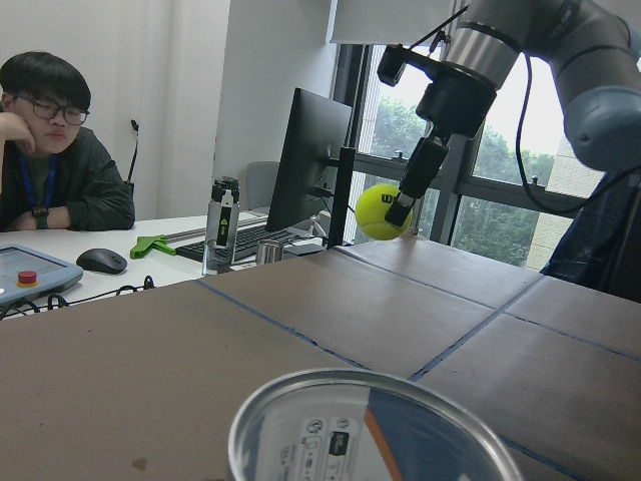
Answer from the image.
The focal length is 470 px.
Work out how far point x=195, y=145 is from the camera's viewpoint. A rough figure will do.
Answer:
240 centimetres
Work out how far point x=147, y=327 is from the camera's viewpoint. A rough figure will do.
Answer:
60 centimetres
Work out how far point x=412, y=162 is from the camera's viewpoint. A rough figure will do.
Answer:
47 centimetres
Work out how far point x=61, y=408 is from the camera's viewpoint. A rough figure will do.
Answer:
43 centimetres
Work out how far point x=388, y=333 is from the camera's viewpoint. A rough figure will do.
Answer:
70 centimetres
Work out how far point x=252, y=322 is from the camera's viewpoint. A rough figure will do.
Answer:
66 centimetres
